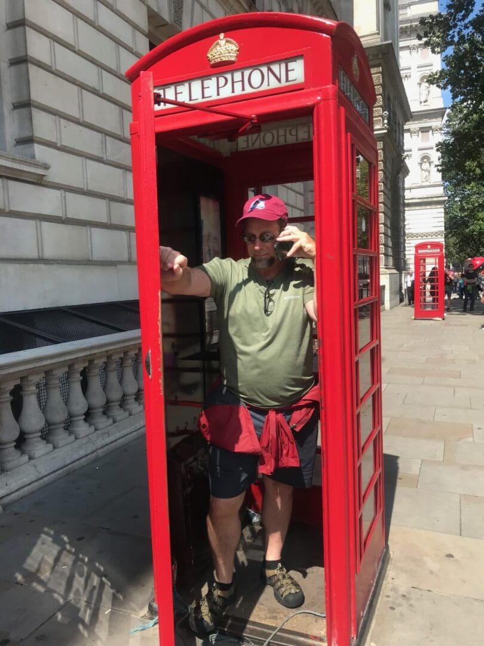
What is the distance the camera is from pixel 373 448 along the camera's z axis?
2.81 metres

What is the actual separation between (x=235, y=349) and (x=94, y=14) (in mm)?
7536

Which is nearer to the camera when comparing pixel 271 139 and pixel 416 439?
pixel 271 139

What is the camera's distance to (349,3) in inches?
922

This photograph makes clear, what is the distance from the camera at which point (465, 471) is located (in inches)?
174

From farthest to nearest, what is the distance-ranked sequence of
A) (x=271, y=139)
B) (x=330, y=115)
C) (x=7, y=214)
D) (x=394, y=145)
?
(x=394, y=145), (x=7, y=214), (x=271, y=139), (x=330, y=115)

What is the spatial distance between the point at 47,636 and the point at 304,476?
57.5 inches

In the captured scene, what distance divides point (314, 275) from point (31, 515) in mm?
2777

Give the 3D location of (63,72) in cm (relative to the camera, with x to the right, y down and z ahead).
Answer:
(-252, -353, 725)

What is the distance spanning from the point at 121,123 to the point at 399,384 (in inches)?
241

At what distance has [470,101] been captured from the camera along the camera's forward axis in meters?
17.1

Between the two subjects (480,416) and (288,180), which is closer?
(288,180)

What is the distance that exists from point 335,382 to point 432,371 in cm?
723

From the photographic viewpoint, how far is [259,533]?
3.35 metres

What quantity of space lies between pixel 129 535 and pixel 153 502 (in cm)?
157

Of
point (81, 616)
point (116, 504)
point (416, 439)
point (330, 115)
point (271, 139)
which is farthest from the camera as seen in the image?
point (416, 439)

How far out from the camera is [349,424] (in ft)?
7.14

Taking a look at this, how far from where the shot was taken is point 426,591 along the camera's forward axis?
2.77 metres

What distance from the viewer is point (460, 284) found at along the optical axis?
26.2 meters

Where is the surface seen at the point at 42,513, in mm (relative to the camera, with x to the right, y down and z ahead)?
(-1448, 1378, 3732)

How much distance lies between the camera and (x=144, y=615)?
2641 millimetres

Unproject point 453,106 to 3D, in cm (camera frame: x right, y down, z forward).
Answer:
(802, -823, 1958)

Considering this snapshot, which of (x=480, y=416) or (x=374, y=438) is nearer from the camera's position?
(x=374, y=438)
